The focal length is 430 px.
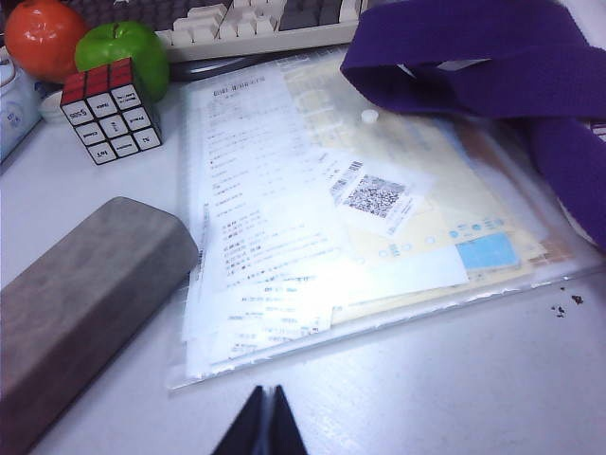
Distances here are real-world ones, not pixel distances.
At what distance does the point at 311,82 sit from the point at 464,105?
0.150 m

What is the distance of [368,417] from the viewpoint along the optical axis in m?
0.181

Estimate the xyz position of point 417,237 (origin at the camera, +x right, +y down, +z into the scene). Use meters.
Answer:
(0.058, 0.006, 0.228)

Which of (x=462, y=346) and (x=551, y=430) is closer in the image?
(x=551, y=430)

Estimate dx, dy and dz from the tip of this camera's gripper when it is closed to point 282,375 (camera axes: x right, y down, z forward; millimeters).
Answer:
(-3, 32, 104)

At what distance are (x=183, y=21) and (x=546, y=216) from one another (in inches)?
15.51

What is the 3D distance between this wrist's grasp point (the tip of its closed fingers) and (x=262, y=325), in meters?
0.119

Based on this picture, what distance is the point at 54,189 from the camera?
0.350 m

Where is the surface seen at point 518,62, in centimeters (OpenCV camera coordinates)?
(10.7, -8.4, 22.1)

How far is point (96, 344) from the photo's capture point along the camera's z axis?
0.689 feet

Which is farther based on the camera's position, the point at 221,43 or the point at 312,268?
the point at 221,43

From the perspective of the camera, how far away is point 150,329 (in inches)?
9.14

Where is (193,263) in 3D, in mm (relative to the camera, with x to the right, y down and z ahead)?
(-67, 21, 250)

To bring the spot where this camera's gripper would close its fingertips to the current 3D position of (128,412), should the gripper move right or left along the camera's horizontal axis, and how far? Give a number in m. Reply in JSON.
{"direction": "left", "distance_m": 0.075}

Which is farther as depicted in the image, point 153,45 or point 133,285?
point 153,45

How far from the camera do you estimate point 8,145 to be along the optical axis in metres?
0.395

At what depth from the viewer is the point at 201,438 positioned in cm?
18.8

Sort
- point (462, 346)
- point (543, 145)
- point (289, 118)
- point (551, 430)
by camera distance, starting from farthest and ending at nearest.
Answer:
1. point (289, 118)
2. point (543, 145)
3. point (462, 346)
4. point (551, 430)

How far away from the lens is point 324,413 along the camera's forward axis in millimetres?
185

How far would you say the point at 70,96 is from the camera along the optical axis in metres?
0.330

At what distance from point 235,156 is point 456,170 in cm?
15.5

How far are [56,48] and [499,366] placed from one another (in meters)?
0.437

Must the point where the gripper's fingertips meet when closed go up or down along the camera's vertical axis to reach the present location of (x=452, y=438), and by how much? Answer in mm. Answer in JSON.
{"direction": "down", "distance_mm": 46}

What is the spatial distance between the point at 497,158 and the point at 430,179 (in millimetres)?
46

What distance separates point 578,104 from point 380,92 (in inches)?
5.24

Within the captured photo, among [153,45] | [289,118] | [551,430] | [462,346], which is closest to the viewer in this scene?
[551,430]

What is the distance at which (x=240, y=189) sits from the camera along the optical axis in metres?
0.288
